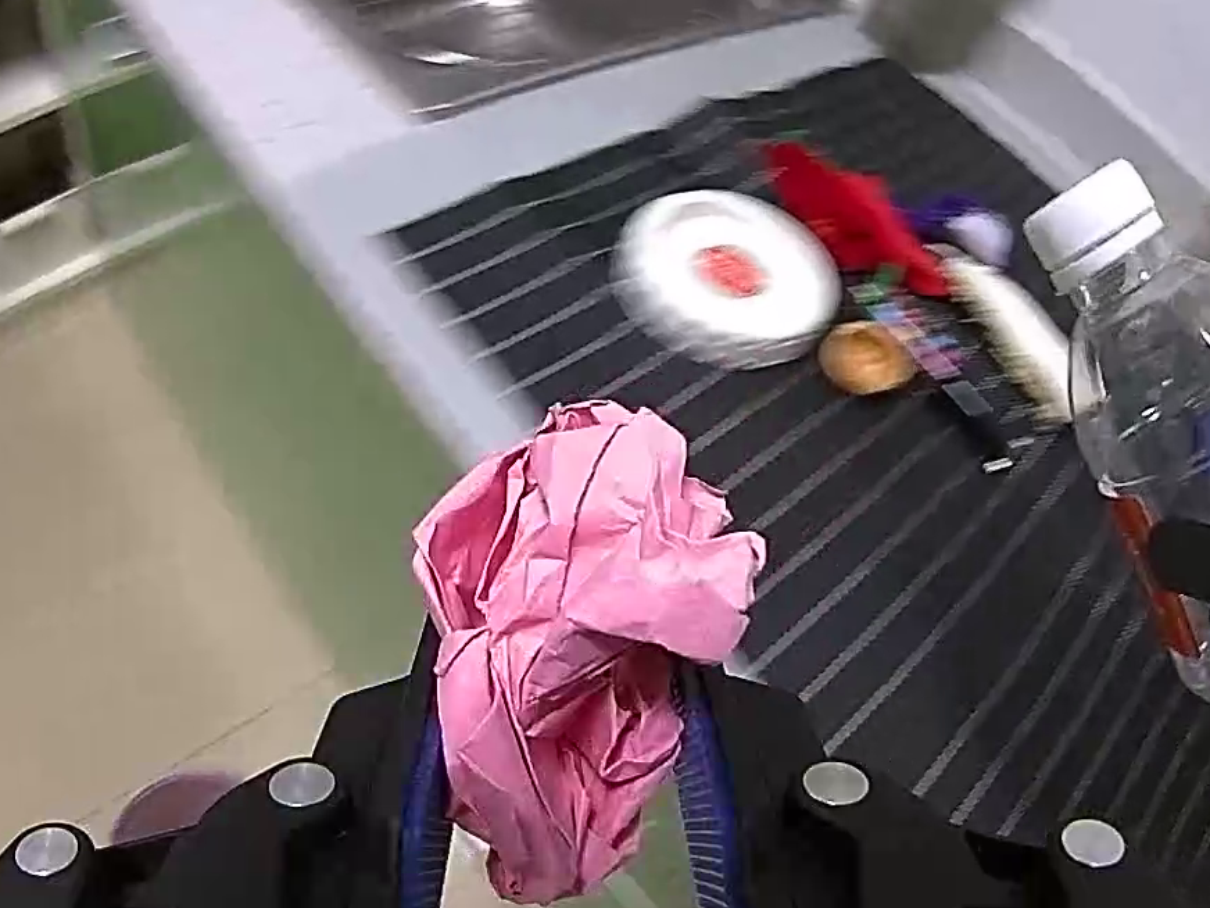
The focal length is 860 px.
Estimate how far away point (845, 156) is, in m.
0.48
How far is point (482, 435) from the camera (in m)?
0.33
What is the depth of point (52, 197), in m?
1.16
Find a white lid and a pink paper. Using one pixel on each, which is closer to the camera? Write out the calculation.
White lid: pixel (1108, 210), depth ≈ 15.6 cm
Pink paper: pixel (575, 686), depth ≈ 9.3 cm
Depths: 9.3 < 15.6
Closer to the camera: pink paper
